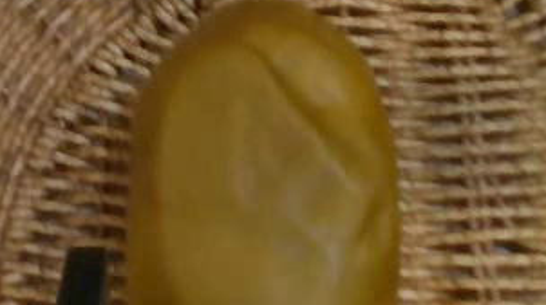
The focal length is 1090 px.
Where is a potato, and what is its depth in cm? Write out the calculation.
Position in the image: (261, 215)
Opposite edges: (129, 224), (398, 224)
Size in pixels = 398 - 129 = 269 px
Actual size ~ 4.9 cm
Distance = focal length * actual size / size in pixels = 1090 * 4.9 / 269 = 19.9 cm
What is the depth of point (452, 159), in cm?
25.3
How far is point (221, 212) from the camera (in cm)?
19.6
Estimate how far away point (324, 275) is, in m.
0.19
